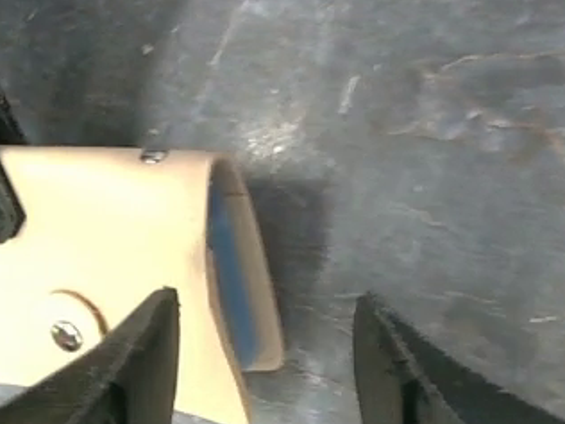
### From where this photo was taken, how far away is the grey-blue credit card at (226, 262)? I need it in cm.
Relative to the camera, the grey-blue credit card at (226, 262) sits at a depth of 17.8 cm.

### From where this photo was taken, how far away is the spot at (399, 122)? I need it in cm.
Relative to the camera, the spot at (399, 122) sits at a depth of 19.9 cm.

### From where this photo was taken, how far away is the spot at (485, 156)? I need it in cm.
Relative to the camera, the spot at (485, 156) sits at a depth of 19.2 cm.

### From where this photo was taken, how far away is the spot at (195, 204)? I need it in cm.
Relative to the camera, the spot at (195, 204) sits at a depth of 15.9 cm.

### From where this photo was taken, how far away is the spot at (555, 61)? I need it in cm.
Relative to the camera, the spot at (555, 61) sits at a depth of 18.8 cm.

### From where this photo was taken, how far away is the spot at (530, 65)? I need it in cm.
Relative to the camera, the spot at (530, 65) sits at a depth of 19.0 cm.

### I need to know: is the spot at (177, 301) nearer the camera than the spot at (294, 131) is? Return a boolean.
true

